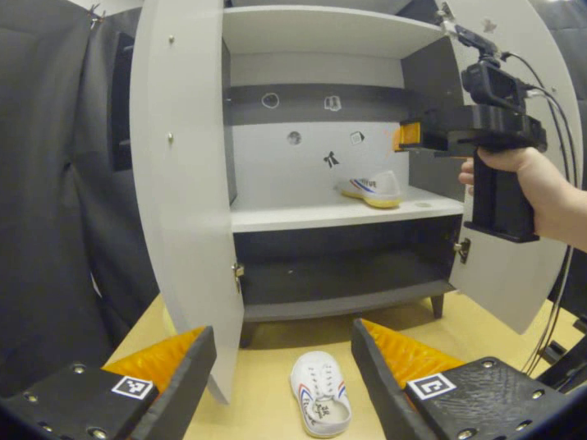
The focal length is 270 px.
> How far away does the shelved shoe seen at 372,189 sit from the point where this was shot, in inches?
19.8
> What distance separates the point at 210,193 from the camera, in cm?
33.5
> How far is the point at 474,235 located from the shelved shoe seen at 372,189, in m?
0.263
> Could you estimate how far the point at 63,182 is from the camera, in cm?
62.5
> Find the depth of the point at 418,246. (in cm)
71.9
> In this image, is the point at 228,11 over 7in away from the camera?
yep
